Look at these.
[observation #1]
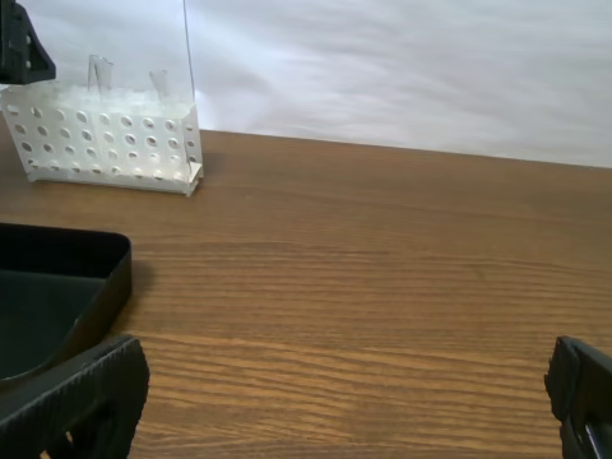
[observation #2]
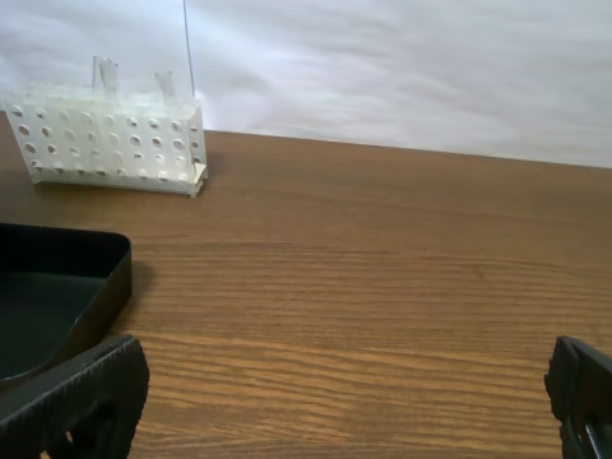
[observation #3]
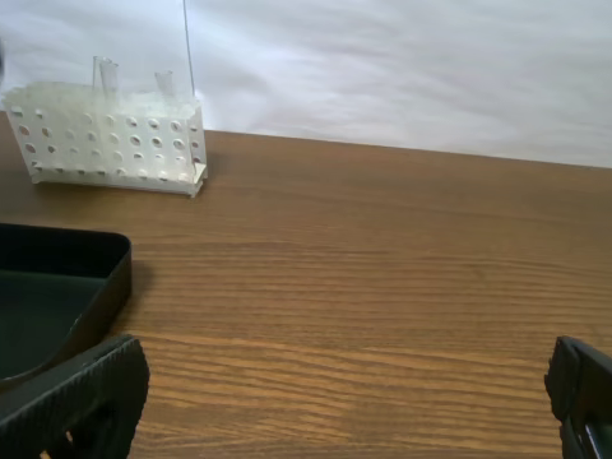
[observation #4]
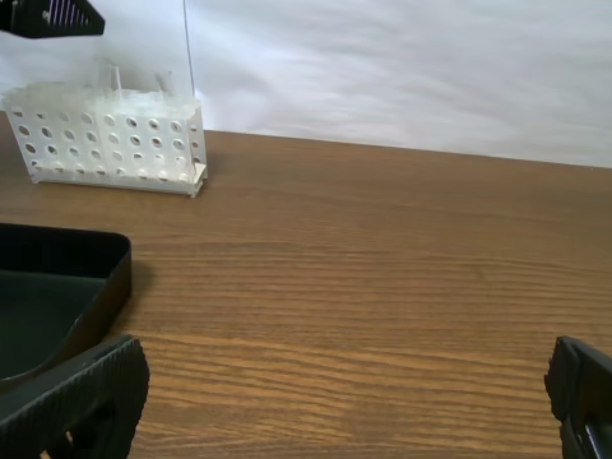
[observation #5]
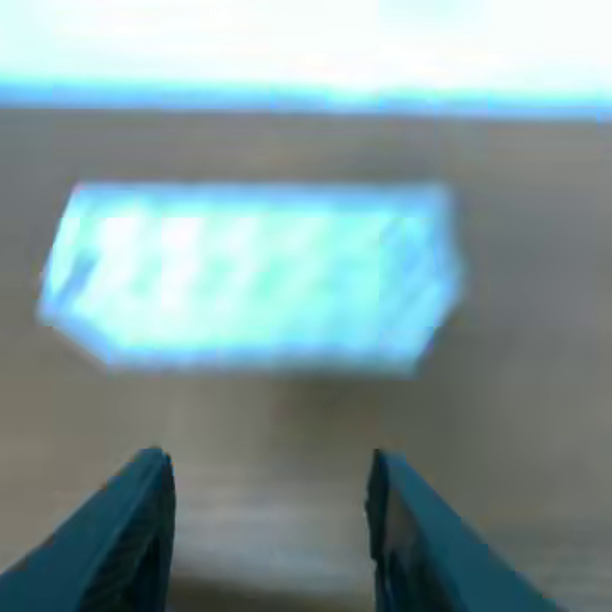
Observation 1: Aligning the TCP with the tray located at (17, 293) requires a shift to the left.
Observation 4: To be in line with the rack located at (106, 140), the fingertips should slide 25.3 centimetres to the left.
